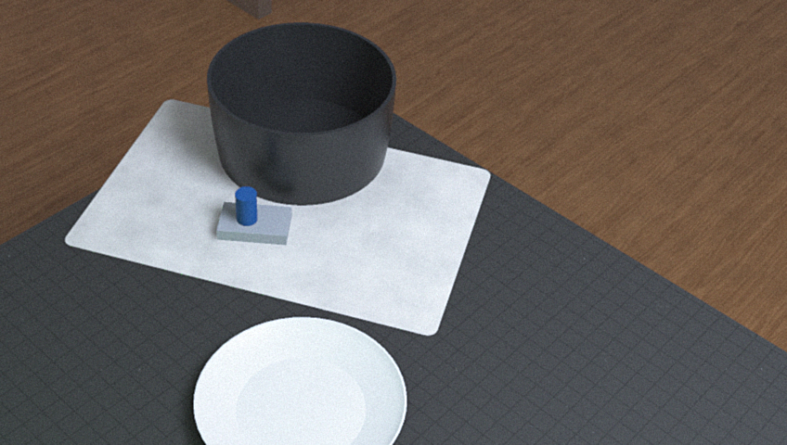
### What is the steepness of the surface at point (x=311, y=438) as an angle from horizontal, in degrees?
0

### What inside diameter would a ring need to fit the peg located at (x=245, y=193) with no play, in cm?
2.5

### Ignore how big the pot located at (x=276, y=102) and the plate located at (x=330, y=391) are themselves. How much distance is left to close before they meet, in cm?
19.4

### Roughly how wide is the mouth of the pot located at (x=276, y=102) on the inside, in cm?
21.9

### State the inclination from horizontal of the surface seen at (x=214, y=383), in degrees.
26

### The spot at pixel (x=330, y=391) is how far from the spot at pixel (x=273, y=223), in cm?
24.4

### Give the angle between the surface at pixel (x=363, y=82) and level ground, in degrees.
86

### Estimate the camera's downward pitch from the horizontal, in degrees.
44

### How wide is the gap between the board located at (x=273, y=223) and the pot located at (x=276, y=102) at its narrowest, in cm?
1.7

